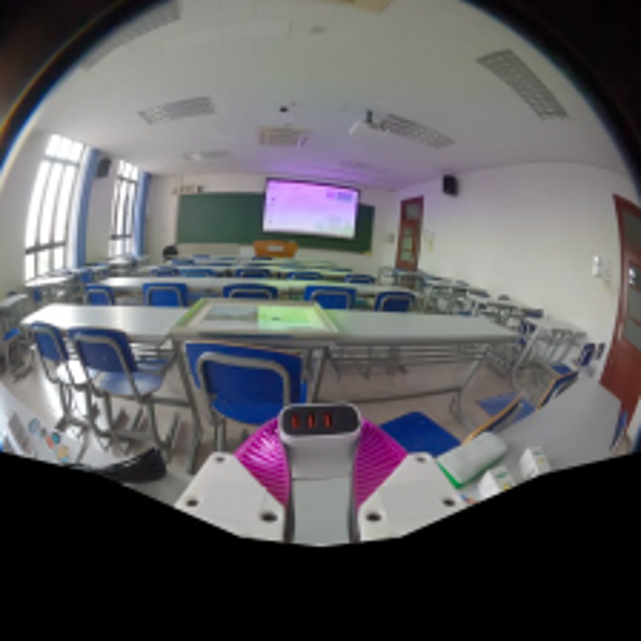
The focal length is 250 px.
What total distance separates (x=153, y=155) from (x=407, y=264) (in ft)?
22.36

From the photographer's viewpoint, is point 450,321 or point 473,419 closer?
point 450,321

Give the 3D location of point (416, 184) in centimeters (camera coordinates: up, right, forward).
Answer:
(350.9, 248.1, 548.8)

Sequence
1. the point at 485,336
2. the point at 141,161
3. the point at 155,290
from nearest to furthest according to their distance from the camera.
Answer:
the point at 485,336
the point at 155,290
the point at 141,161

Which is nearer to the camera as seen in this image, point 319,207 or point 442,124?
point 442,124

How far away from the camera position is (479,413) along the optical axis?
1707 mm

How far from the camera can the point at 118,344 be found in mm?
690

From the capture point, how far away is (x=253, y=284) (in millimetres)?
1635

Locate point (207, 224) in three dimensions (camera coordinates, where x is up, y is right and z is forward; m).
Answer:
(2.486, -2.970, 5.752)

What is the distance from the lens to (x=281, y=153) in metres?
4.35

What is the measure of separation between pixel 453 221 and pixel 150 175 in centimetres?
781.9

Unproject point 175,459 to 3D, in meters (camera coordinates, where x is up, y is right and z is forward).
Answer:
(-0.777, -0.806, 1.048)

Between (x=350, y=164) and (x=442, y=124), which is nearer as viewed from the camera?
(x=442, y=124)

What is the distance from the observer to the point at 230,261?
322.7 cm

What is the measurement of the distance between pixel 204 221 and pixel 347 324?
20.241 ft

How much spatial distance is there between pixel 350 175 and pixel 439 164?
2.49 metres

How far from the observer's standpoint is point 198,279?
1905mm

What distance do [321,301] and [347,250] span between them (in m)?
5.44

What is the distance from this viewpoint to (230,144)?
3.71 metres

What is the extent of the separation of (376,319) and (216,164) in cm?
591.5

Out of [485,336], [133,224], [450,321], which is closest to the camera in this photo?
[485,336]

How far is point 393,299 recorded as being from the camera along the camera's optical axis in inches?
74.74

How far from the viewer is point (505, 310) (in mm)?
2872
